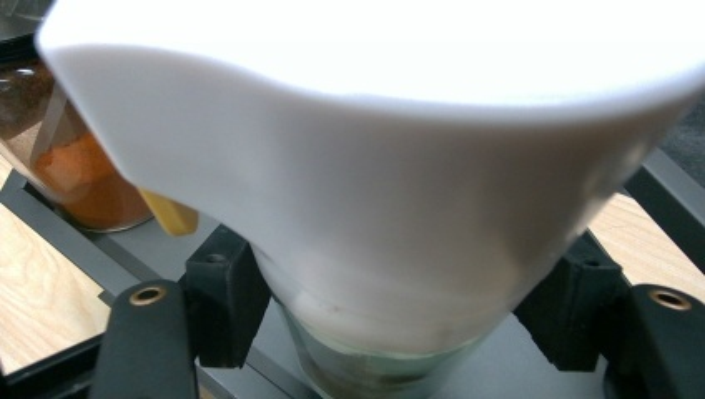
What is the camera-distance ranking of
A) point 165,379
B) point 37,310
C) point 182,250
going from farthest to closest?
point 37,310 → point 182,250 → point 165,379

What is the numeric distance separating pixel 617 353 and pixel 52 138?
219 millimetres

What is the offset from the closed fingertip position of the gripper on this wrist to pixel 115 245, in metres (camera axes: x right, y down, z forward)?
(-0.138, 0.019, 0.084)

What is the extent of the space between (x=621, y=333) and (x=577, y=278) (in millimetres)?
12

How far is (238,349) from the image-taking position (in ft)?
0.241

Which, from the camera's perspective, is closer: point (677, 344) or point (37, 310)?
point (677, 344)

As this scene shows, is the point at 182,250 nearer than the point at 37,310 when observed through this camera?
Yes

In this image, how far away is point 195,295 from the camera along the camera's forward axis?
71 millimetres

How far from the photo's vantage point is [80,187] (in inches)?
7.10

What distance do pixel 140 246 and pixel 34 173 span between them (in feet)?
0.193

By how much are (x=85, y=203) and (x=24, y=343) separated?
180 millimetres

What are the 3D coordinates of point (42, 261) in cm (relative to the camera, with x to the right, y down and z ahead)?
(-27.7, 5.6, 32.1)

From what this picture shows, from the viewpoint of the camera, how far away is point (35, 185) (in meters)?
0.183

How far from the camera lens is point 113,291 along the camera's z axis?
6.33 inches

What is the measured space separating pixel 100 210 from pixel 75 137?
42mm

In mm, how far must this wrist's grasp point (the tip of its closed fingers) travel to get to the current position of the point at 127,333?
73

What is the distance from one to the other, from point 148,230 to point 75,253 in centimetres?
3.5

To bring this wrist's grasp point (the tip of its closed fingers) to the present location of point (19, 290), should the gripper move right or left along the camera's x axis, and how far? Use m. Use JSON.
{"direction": "left", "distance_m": 0.290}

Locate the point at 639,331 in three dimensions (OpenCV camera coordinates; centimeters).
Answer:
(4.7, 2.2, 5.9)

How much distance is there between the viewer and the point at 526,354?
13.4 centimetres

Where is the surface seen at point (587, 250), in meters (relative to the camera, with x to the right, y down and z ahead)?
(0.049, 0.011, 0.075)

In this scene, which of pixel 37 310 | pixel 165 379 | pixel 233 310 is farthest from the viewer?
pixel 37 310

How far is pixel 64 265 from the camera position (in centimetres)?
32.0

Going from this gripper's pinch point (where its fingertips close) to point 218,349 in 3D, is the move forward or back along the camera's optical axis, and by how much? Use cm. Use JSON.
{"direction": "back", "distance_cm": 4.0}

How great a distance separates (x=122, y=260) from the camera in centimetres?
18.9

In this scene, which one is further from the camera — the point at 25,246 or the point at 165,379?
the point at 25,246

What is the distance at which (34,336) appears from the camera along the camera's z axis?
0.914 ft
